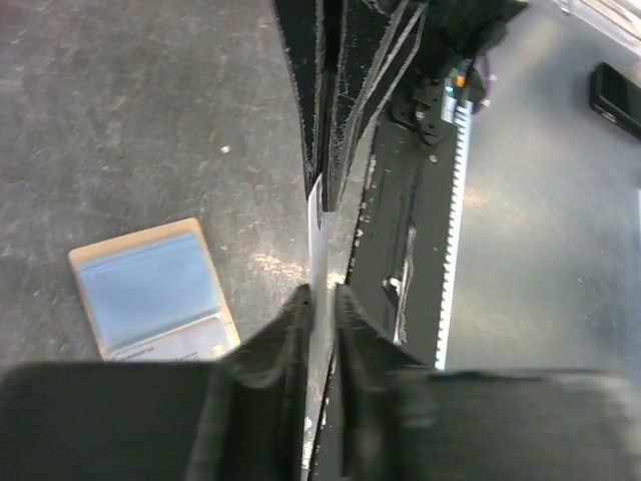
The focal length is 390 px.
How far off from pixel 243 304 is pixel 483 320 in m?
0.276

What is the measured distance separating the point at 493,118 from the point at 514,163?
0.068m

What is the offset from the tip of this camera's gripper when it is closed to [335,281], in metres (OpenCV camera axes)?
(0.011, 0.020, 0.249)

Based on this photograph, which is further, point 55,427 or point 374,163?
point 374,163

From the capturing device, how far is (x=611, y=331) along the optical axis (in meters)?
0.530

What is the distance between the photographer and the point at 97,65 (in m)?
0.356

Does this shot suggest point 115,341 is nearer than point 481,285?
Yes

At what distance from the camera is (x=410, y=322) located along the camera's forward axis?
0.415 meters

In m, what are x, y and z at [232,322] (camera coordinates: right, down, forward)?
(-0.084, 0.072, 0.350)

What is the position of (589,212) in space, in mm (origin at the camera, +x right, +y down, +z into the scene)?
(383, -42, 566)

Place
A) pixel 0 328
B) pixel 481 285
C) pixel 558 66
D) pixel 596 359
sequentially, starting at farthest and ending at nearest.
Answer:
pixel 558 66
pixel 596 359
pixel 481 285
pixel 0 328

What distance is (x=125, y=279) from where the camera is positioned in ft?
1.051

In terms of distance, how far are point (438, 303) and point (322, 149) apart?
0.338 metres

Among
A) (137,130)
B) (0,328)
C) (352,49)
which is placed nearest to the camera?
(352,49)

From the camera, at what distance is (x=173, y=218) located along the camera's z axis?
35.2 cm

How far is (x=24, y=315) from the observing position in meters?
0.296

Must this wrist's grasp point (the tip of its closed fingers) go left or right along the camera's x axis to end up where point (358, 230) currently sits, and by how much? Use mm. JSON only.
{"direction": "right", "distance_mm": 36}

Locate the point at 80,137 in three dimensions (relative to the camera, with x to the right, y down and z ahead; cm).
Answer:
(-21.4, -9.0, 33.8)

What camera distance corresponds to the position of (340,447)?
36.3cm

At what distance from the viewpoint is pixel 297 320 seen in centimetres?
10.6

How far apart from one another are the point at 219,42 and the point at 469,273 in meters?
0.375

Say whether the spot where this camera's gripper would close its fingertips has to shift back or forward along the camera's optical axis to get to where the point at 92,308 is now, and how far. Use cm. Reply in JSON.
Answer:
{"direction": "forward", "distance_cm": 15.7}

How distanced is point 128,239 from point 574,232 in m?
0.558

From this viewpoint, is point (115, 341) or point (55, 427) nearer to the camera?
point (55, 427)

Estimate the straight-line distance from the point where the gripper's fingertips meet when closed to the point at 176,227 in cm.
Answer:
24.2

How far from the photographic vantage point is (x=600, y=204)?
580 mm

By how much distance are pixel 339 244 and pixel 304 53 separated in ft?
0.985
